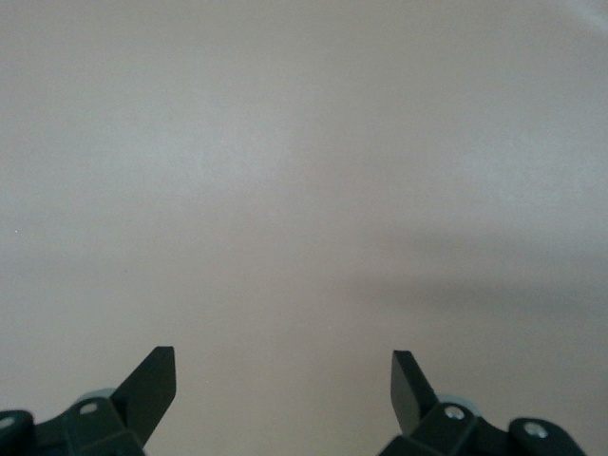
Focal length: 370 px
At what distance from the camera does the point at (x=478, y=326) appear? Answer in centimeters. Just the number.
59.1

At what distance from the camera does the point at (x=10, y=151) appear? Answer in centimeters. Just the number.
59.9

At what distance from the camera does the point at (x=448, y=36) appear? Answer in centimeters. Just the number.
55.0

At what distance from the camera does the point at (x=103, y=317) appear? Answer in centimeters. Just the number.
62.1

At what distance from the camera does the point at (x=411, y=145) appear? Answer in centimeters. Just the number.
56.9

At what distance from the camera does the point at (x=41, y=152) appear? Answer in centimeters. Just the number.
59.7

